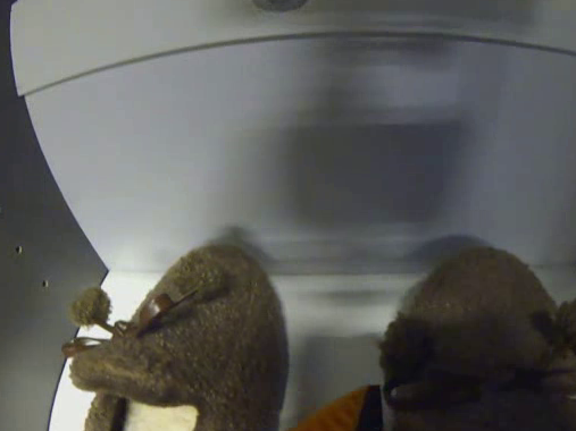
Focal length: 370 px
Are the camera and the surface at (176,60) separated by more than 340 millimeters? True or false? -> false
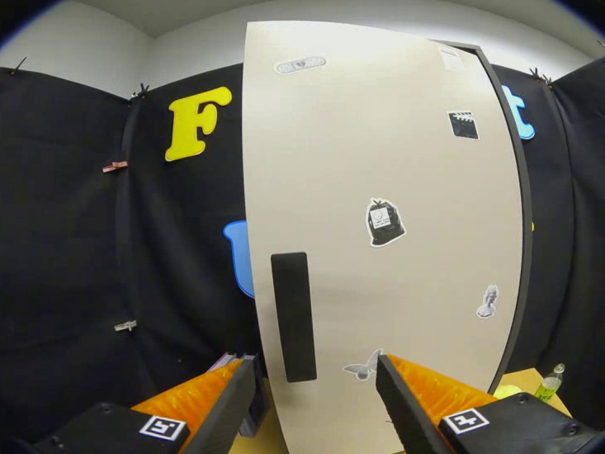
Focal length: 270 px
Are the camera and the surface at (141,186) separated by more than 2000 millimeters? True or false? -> false
